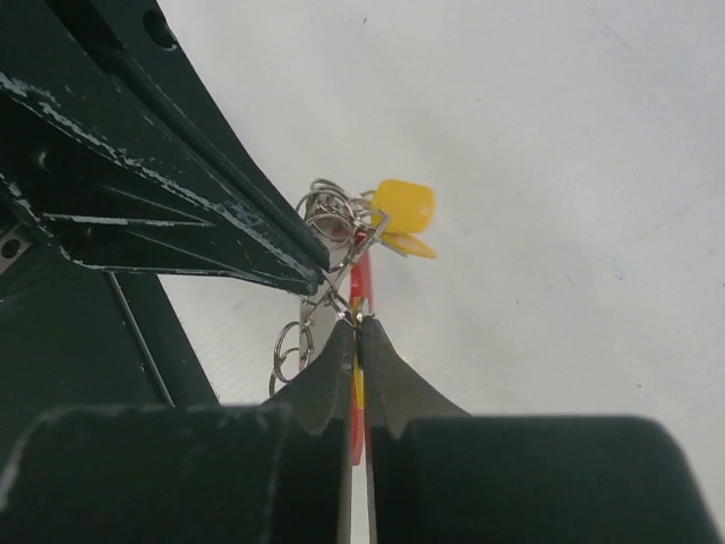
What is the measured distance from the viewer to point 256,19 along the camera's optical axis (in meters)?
0.417

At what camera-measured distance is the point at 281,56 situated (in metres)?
0.403

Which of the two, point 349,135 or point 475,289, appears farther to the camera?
point 349,135

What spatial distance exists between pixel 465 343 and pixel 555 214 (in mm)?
127

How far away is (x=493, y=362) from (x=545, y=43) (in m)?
0.288

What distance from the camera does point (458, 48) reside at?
393 millimetres

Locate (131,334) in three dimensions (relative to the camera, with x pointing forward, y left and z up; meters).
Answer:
(0.336, 0.177, -0.043)

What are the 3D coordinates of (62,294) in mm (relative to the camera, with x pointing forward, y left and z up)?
(346, 238, -13)

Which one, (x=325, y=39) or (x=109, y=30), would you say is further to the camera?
(x=325, y=39)

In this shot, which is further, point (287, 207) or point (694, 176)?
point (694, 176)

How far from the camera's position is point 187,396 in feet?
1.058

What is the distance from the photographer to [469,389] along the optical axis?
309mm

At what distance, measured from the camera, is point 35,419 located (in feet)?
1.043

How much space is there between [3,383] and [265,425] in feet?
1.306

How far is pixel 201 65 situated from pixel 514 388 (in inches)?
15.26

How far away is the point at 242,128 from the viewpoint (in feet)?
1.257

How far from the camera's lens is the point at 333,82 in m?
0.391

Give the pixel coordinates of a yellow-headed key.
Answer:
(360, 385)
